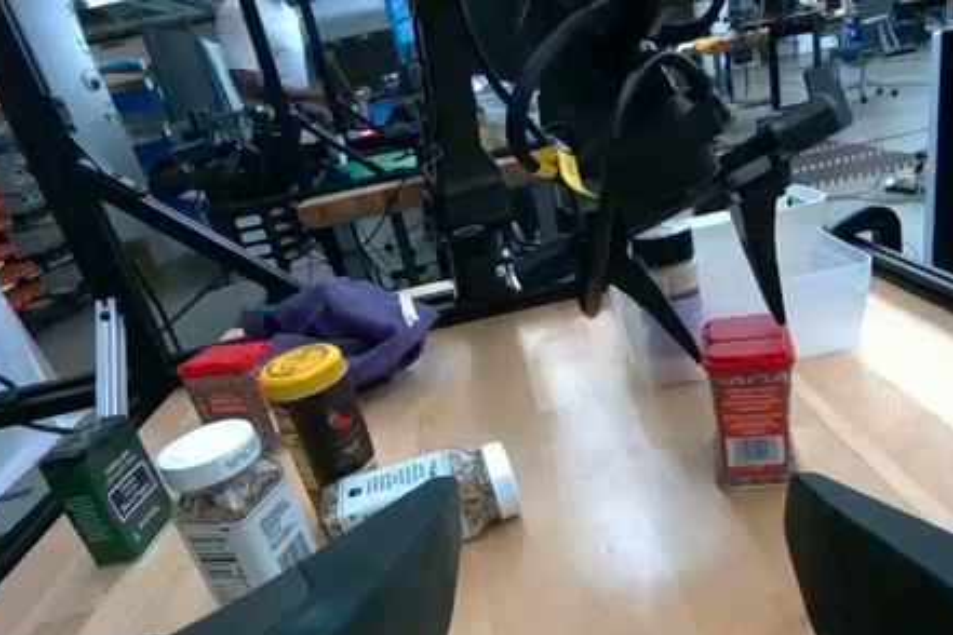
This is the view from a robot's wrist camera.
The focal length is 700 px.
Question: Lateral offset, tool tip to the jar near (238, 510)? Answer in a sentence.
Answer: In the left-right direction, the jar near (238, 510) is displaced from the claw by 166 mm to the left.

Question: In the wrist camera's image, what's the vertical gap between the jar near (238, 510) and the gripper's pointing direction? Answer in a sentence.
Answer: Relative to where the jaws point in the wrist view, the jar near (238, 510) is 121 mm down.

Question: Is the red-capped container near (746, 346) positioned less than 100 mm from the arm's fingertips? Return a boolean.
Answer: false

